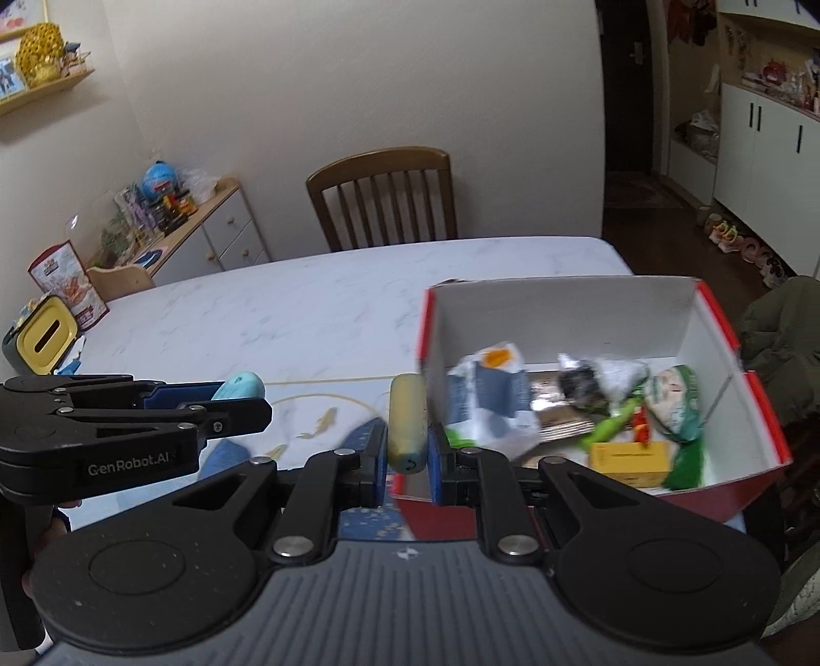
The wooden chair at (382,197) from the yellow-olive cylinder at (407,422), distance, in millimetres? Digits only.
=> 1141
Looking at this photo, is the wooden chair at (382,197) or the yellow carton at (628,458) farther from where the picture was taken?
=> wooden chair
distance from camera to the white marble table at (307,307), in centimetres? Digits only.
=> 56.4
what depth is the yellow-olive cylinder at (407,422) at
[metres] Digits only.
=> 0.142
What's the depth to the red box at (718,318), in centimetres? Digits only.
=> 25.7
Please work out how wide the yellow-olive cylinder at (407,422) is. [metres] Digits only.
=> 0.015
